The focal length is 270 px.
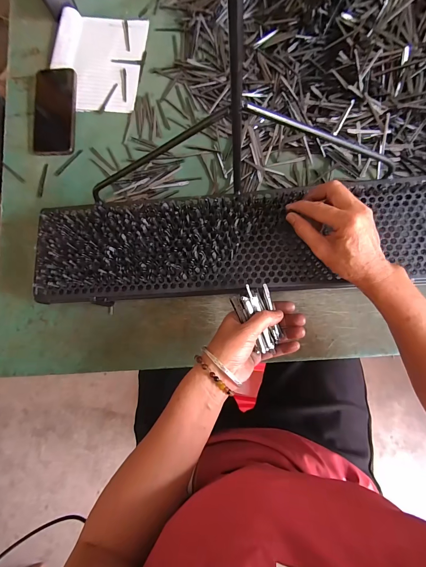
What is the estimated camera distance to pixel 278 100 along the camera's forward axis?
18.07 inches

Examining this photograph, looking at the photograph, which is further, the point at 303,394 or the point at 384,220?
the point at 303,394

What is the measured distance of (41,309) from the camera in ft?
1.512

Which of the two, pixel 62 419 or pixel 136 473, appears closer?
pixel 136 473

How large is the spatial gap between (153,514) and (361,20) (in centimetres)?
73.2

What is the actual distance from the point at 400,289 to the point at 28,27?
82.9cm

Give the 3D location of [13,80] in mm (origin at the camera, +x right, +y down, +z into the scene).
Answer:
(-392, -400, 531)

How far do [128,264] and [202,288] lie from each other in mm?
108

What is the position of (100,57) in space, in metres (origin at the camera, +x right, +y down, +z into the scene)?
(-0.218, -0.438, 0.522)

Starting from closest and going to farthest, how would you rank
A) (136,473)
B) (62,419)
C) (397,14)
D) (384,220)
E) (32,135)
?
(136,473), (384,220), (397,14), (32,135), (62,419)

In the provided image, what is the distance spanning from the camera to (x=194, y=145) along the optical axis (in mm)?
479

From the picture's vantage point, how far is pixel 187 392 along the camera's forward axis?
0.975 feet

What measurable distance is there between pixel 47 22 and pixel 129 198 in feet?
1.481

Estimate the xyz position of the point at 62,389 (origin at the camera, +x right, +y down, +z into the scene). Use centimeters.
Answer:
(-58.7, 41.6, 105.5)

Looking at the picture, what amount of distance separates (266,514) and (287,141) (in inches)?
19.51

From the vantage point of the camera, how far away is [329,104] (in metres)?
0.438

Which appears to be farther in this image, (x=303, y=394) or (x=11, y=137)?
(x=11, y=137)

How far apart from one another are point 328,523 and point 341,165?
0.467 meters

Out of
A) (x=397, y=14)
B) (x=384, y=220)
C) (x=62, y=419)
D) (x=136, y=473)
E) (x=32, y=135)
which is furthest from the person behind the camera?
(x=62, y=419)

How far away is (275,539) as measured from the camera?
20.9 cm

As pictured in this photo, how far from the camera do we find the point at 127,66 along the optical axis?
51.9 cm

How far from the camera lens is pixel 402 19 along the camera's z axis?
410mm

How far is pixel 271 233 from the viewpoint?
37.8 cm
